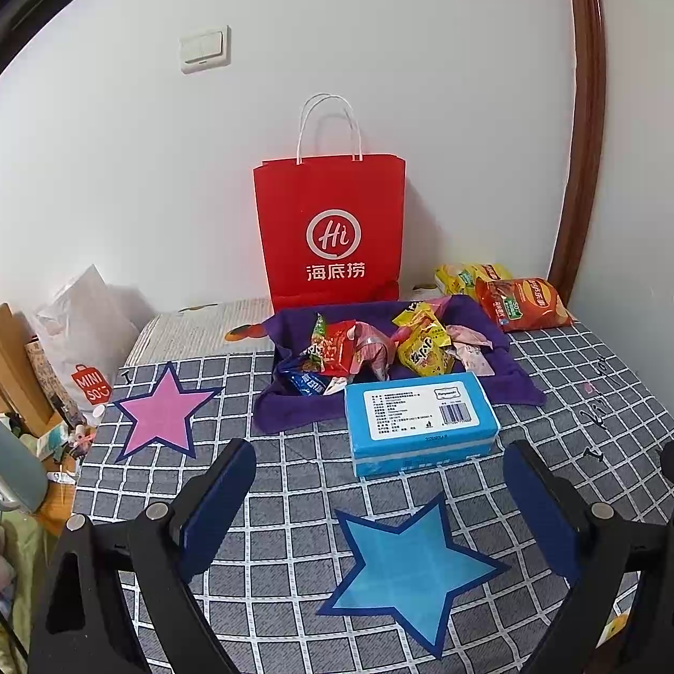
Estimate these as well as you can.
Q: If you stuck a marker halfway between the blue tissue pack and the pink star, which side of the marker would the blue tissue pack be on, left or right?
1: right
2: left
A: 1
Q: If the image is turned a quarter turn counterclockwise, does the pink star end up higher or lower than the blue tissue pack?
1: higher
2: lower
A: 2
Q: If the image were rotated 180 degrees, which side would the orange chip bag at [522, 303] be on, right or left?
1: right
2: left
A: 2
Q: Turning the image 90 degrees counterclockwise, in which half would the orange chip bag at [522, 303] land, top or bottom?
1: top
2: bottom
A: 1
